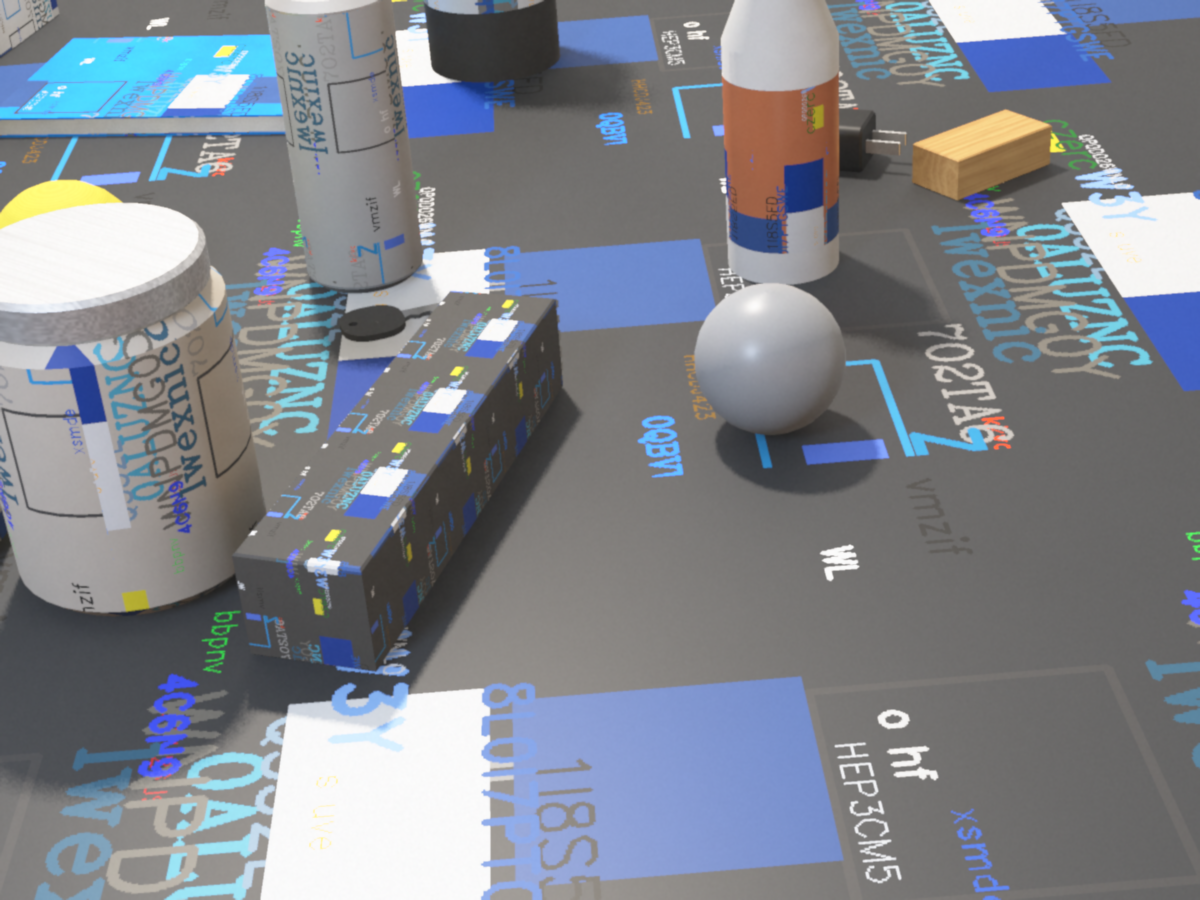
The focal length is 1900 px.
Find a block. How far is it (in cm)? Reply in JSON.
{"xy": [981, 154], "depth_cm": 89.4}
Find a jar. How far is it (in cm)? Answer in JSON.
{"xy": [121, 411], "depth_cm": 60.2}
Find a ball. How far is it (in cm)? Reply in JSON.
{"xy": [770, 359], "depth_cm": 68.6}
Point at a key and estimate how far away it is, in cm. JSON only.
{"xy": [379, 321], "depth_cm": 82.0}
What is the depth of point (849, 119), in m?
0.93
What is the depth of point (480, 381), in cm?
69.0
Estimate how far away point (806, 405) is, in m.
0.70
